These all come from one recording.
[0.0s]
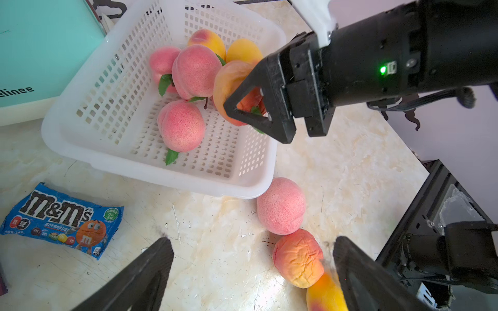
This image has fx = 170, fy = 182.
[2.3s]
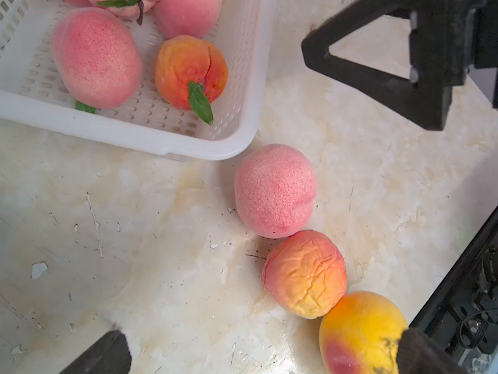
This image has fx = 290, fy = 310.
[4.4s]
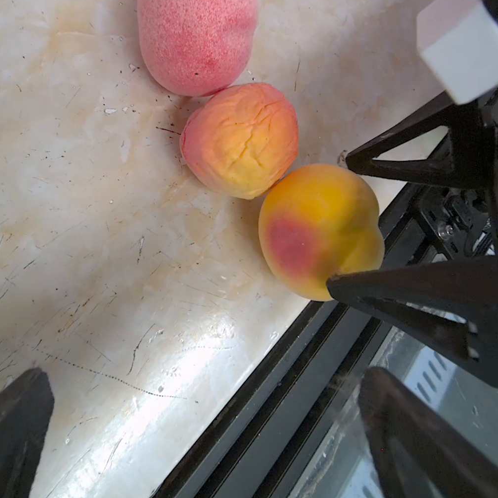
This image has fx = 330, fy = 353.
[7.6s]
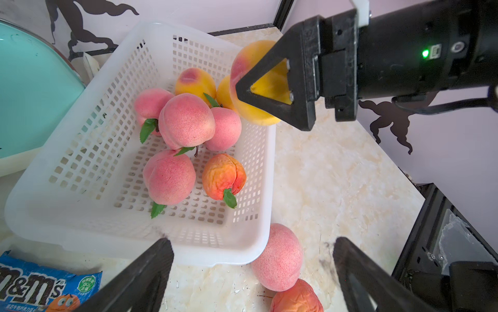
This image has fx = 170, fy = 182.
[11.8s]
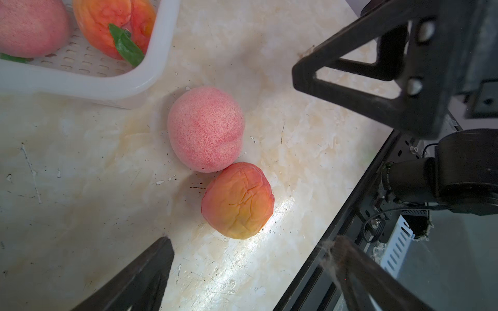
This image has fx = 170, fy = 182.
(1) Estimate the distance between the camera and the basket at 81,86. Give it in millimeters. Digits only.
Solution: 101
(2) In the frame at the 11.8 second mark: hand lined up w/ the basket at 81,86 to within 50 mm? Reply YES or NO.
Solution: NO
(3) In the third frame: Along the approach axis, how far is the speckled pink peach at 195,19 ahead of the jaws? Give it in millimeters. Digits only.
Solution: 149
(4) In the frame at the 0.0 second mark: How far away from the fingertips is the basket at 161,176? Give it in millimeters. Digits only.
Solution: 140
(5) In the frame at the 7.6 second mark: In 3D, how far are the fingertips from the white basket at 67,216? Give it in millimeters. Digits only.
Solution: 210
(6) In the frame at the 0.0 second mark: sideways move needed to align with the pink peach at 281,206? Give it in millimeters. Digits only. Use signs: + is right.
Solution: 45
